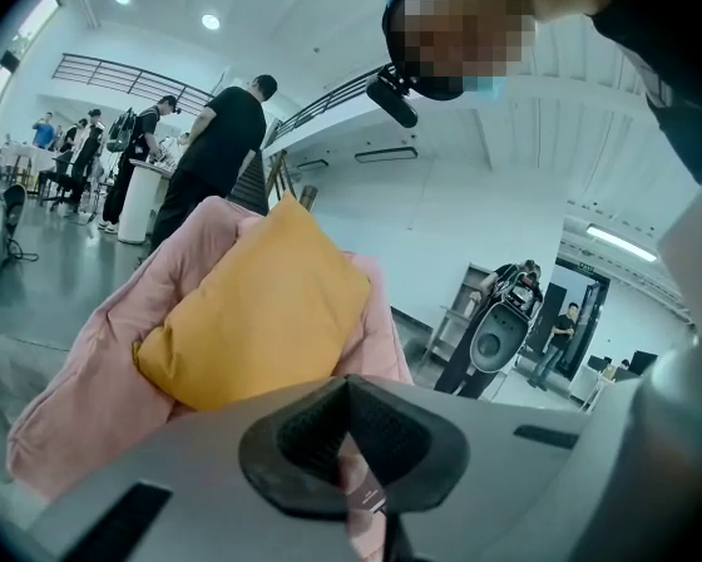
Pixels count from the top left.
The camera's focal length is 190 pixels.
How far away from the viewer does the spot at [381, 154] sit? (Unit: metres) ~2.60 m
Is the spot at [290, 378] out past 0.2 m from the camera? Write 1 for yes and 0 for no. 1
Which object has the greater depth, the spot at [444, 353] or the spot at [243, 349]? the spot at [444, 353]
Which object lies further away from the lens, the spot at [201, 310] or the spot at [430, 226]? the spot at [430, 226]
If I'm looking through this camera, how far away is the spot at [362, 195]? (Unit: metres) ~3.52 m
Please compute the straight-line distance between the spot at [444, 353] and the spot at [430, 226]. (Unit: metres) ~1.70 m
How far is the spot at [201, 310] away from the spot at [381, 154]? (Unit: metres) ~3.16 m
